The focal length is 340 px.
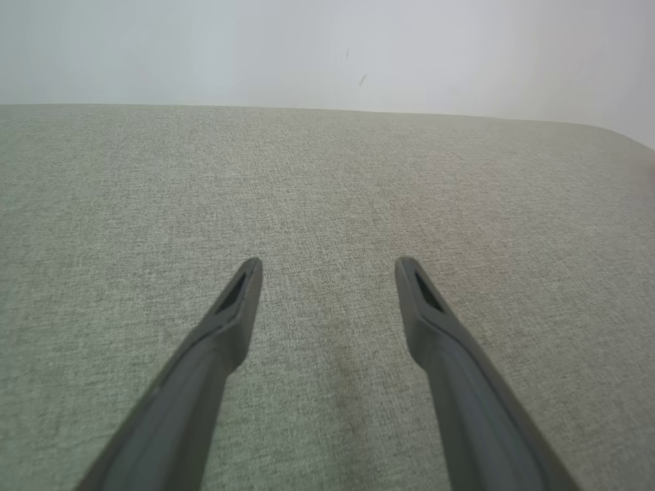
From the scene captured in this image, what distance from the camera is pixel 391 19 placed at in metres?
0.509

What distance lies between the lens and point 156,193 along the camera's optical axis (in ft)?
0.654

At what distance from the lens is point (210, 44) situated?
0.459m

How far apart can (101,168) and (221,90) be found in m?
0.347

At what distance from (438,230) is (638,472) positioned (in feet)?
0.475

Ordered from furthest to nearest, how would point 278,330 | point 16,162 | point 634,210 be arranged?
1. point 634,210
2. point 16,162
3. point 278,330

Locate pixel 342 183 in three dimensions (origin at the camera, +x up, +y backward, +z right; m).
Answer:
(0.044, -0.237, 0.010)

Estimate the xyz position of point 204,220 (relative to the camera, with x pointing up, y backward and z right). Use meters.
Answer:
(0.014, -0.187, -0.070)

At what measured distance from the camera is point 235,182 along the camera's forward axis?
0.718ft

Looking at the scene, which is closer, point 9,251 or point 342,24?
point 9,251

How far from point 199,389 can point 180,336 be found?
7.9 cm

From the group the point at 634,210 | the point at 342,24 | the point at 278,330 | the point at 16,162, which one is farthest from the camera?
the point at 342,24

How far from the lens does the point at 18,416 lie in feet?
0.354

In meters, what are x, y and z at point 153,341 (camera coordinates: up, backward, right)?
(-0.039, -0.134, -0.070)

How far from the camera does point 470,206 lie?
0.241 metres

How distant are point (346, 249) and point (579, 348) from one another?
13.0cm

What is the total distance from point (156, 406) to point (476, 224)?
21.5cm

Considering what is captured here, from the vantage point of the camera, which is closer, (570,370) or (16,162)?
(570,370)

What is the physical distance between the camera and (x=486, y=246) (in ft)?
0.692

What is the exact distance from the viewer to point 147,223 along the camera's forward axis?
7.04 inches

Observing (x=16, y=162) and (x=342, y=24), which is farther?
(x=342, y=24)

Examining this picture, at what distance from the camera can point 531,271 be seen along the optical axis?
201 millimetres

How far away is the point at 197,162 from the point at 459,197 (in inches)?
7.55
